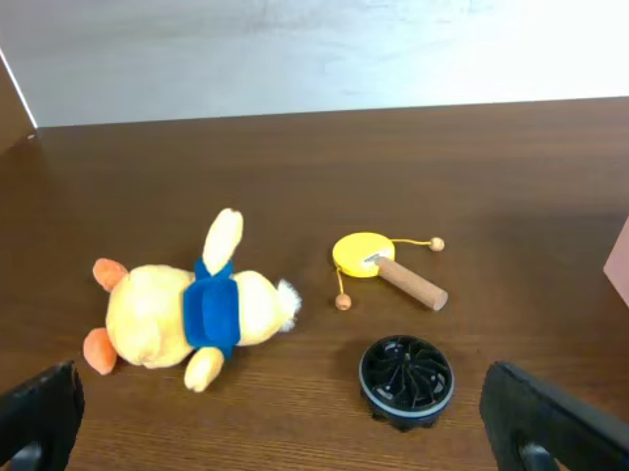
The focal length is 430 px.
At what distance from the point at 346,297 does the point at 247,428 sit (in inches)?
4.58

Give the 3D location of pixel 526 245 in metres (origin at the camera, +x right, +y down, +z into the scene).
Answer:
(0.172, 0.008, 0.357)

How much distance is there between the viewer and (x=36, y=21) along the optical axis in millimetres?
578

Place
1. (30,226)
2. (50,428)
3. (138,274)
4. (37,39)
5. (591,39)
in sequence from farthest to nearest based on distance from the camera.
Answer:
(37,39)
(591,39)
(30,226)
(138,274)
(50,428)

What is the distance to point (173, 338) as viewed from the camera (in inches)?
10.05

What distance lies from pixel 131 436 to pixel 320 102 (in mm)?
493

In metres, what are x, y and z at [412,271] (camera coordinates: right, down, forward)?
(0.077, 0.029, 0.343)

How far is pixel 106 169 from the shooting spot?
0.53m

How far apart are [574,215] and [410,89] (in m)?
0.29

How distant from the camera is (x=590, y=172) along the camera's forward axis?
0.43 meters

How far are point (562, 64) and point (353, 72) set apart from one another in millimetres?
259

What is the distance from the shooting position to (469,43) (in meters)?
0.55

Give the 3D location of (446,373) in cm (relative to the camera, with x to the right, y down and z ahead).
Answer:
(7.3, 7.8, 24.3)

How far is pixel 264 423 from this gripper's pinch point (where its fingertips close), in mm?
175

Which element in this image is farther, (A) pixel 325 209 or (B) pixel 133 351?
(A) pixel 325 209

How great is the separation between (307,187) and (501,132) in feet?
0.81

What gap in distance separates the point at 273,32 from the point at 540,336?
477 mm

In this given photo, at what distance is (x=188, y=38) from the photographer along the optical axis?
0.57 meters

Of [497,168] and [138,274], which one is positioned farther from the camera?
[497,168]

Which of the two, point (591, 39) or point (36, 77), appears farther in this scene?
point (36, 77)

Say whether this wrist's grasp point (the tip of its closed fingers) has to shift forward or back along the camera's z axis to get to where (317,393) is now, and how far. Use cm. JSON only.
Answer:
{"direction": "forward", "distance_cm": 16.9}

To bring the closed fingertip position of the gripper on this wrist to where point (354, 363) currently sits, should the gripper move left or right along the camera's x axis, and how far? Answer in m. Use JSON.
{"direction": "right", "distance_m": 0.033}

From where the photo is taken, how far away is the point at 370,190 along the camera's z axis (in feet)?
1.45

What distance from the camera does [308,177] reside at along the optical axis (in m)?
0.47

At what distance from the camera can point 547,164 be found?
453mm

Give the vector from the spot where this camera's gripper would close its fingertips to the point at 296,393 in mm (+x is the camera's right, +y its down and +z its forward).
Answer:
(-4, 64, 170)

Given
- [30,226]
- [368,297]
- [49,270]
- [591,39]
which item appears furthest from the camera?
[591,39]
